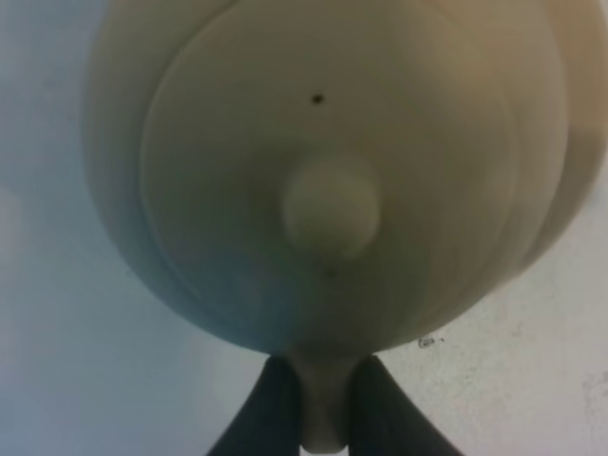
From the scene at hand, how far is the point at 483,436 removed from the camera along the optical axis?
0.186 metres

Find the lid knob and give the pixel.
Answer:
(331, 206)

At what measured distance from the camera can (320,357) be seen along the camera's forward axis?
109mm

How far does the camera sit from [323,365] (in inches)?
4.32
